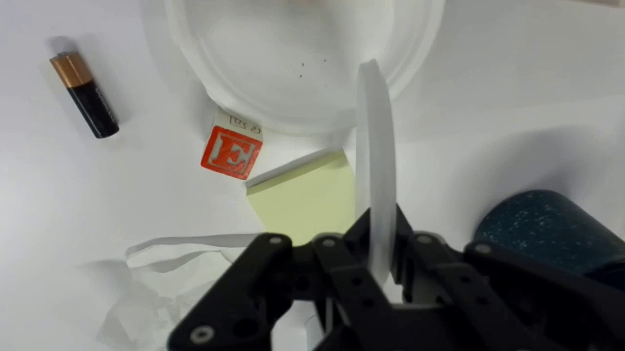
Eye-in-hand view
(1) Between point (x=405, y=325) and the plate at (x=273, y=63), how much farther out is the latter?
(a) 13.1 centimetres
(b) 23.0 centimetres
Solution: (a) 13.1 centimetres
(2) Between point (x=308, y=102) and the notepad at (x=302, y=204), how much farther out is the latter?
(a) 2.2 centimetres
(b) 3.8 centimetres
Solution: (b) 3.8 centimetres
(3) Between point (x=56, y=32) and point (x=218, y=181), how much farther out is the latter?
(a) 6.4 centimetres
(b) 3.9 centimetres
Solution: (a) 6.4 centimetres
(4) Tell me how far into the scene point (x=549, y=218) sits, measured from the camera.
(a) 19.0 centimetres
(b) 28.6 centimetres
Solution: (b) 28.6 centimetres
